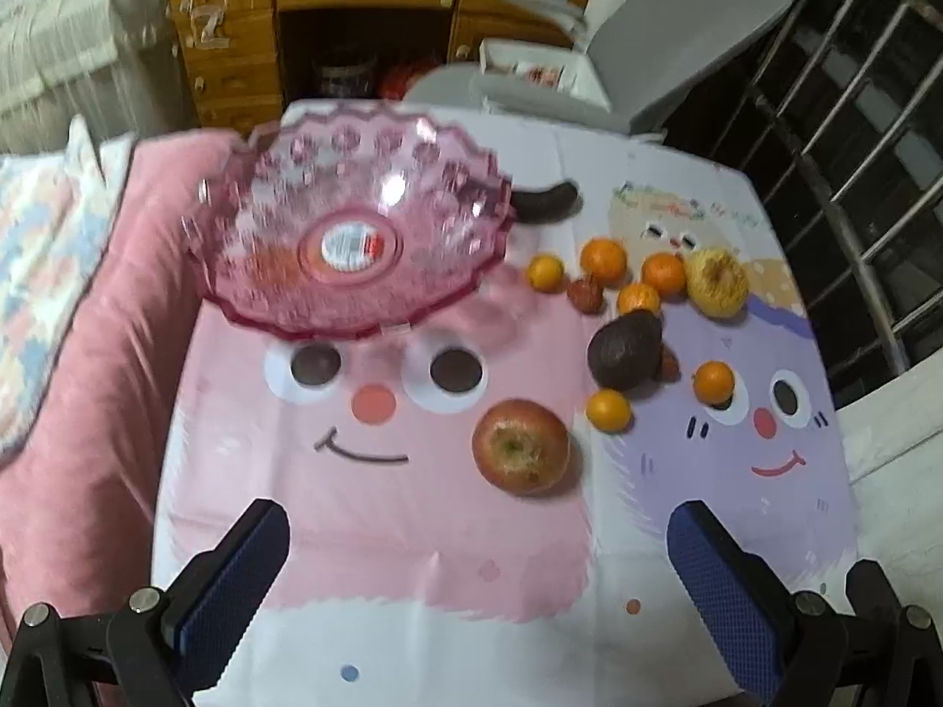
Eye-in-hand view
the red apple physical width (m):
0.067
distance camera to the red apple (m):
0.293
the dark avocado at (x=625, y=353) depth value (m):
0.335
